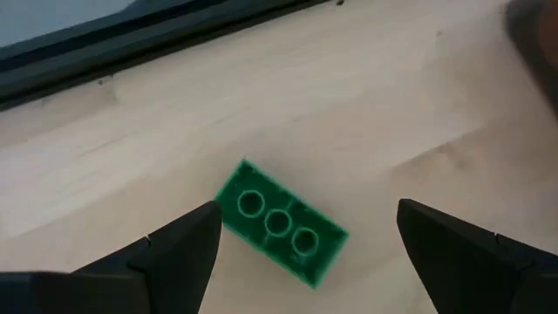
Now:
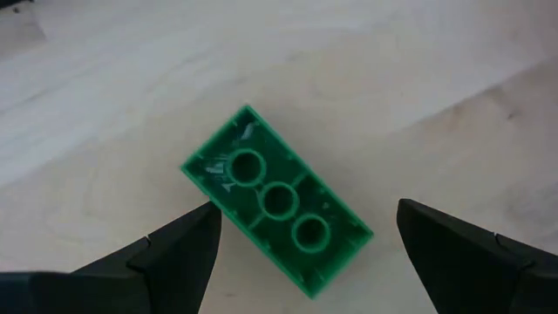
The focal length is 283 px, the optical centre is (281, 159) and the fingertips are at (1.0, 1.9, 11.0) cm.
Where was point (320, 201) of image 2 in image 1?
[307, 217]
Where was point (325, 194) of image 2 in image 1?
[309, 212]
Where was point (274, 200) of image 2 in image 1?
[275, 223]
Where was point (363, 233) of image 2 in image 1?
[342, 234]
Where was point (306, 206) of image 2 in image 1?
[297, 222]
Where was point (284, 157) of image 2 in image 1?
[276, 191]
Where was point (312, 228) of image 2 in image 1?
[307, 239]
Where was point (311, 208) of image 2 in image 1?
[301, 223]
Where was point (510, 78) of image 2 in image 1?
[459, 138]
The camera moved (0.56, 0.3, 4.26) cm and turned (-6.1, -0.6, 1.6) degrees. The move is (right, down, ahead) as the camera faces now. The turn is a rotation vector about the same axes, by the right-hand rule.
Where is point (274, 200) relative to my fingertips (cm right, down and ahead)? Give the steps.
Match in image 1: (275, 223)
Lens distortion: small, but the shift is too small to rely on once the turn is undone
Depth by eye ≈ 10.5 cm
Right of the camera = (x - centre x) * depth / focal length = (274 - 281) * 10.5 / 283 = -0.3 cm
Down from the camera = (y - centre y) * depth / focal length = (200 - 159) * 10.5 / 283 = 1.5 cm
Offset = (right, down, depth) - fingertips = (-0.3, 1.5, 10.5) - (1.0, 1.9, 11.0) = (-1.3, -0.4, -0.5) cm
Is that point where the fingertips would close? yes
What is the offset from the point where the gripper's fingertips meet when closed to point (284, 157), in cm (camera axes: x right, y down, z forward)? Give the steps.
Match in image 1: (276, 191)
Lens distortion: small
Without the rotation = (276, 191) rotated by (6.1, 0.6, -1.6) degrees = (279, 161)
Shift in x = 279 - 284 = -5 px, too small to triangulate
Depth by eye ≈ 10.9 cm
Right of the camera = (x - centre x) * depth / focal length = (284 - 281) * 10.9 / 283 = 0.1 cm
Down from the camera = (y - centre y) * depth / focal length = (157 - 159) * 10.9 / 283 = -0.1 cm
Offset = (right, down, depth) - fingertips = (0.1, -0.1, 10.9) - (1.0, 1.9, 11.0) = (-0.9, -2.0, -0.1) cm
Is that point where the fingertips would close? no
